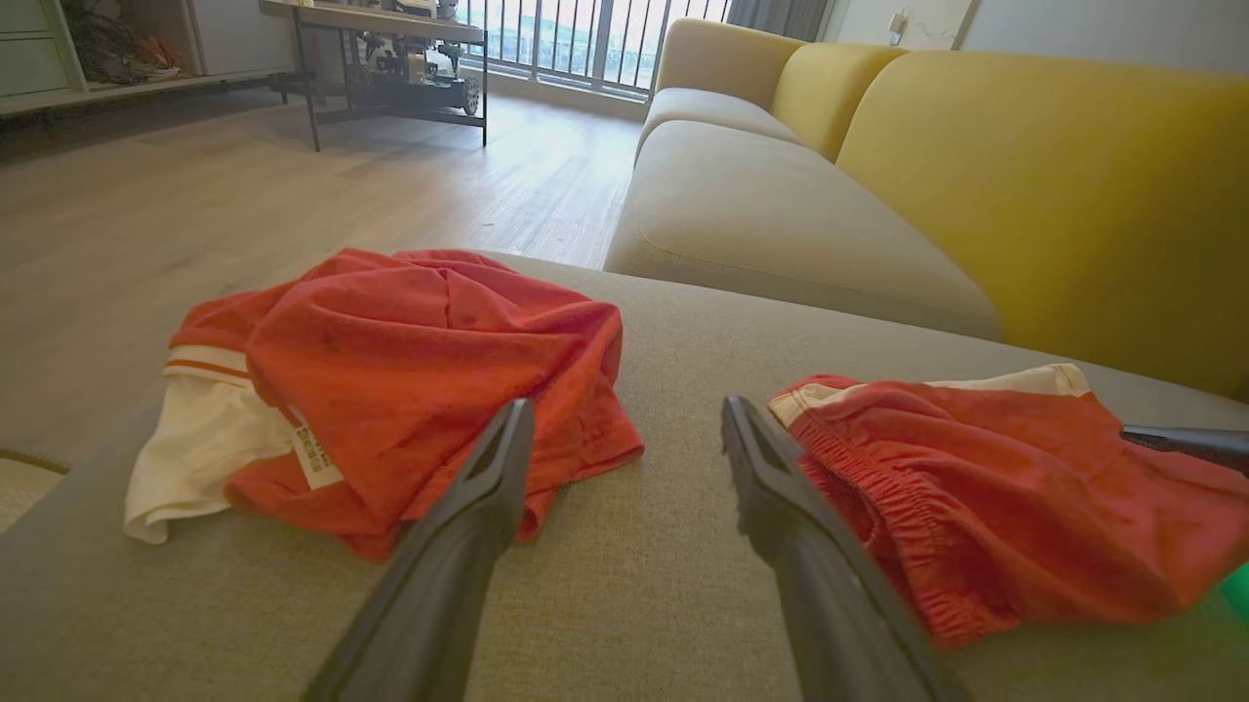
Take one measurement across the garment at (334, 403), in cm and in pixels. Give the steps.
Actual span: about 23.9 cm
Edge pixels: (166, 402), (620, 407)
Apparent span = sqrt((620 - 166)^2 + (407 - 402)^2) = 454 px
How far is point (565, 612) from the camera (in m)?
0.186
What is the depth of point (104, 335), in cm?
80.2
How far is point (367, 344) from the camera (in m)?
0.202
